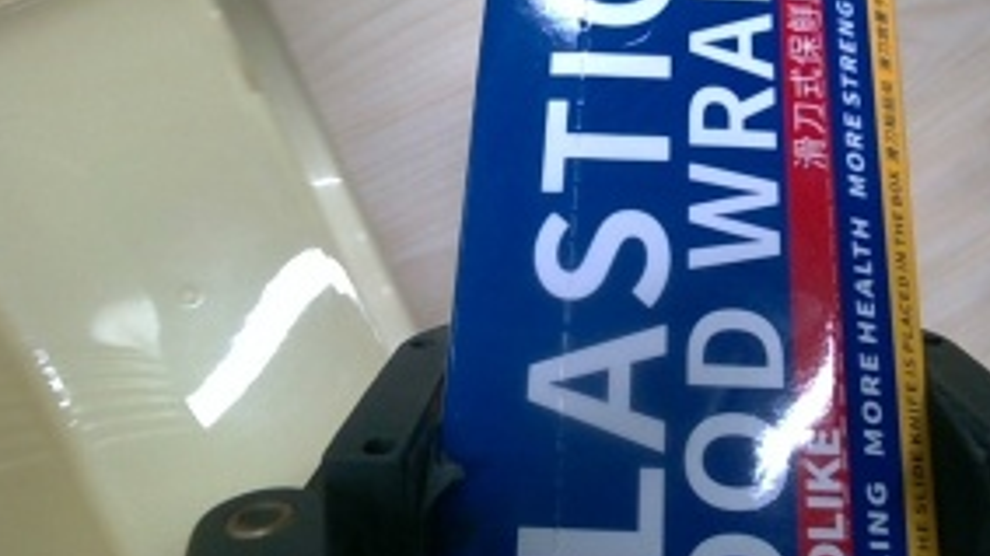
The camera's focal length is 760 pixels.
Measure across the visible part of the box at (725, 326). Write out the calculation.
Actual size ≈ 5.4 cm
Endpoints: (453, 326), (918, 326)
Apparent size = 918 - 453 = 465 px
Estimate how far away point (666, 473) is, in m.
0.083
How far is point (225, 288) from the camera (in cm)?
32.6
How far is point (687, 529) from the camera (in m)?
0.081
